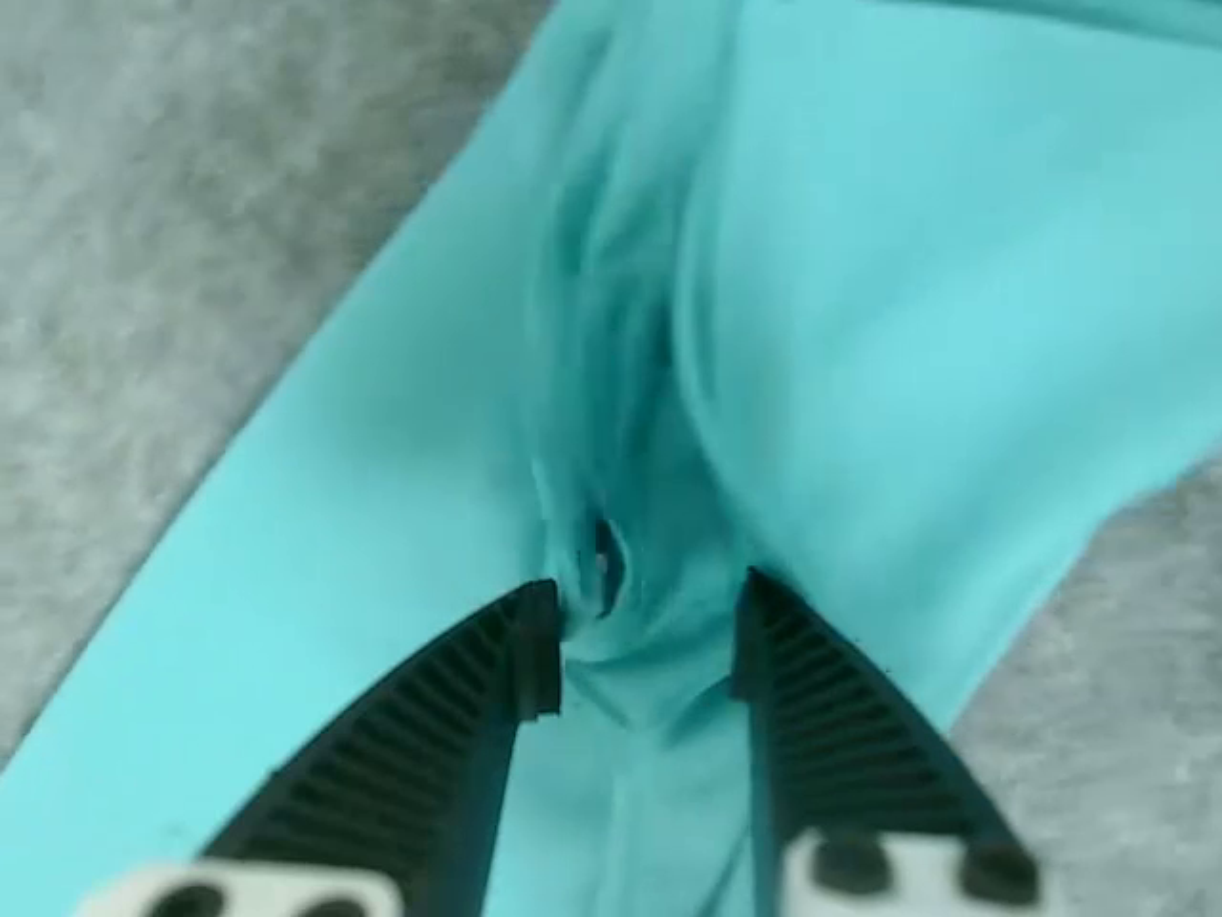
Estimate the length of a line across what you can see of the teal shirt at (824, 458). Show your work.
Real span ≈ 15.9 cm
Endpoints: (222, 458), (1200, 458)
Span in the image = 1200 − 222 = 978 px
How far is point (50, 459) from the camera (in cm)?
16.1
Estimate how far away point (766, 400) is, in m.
0.13
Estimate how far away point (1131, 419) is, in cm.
12.4
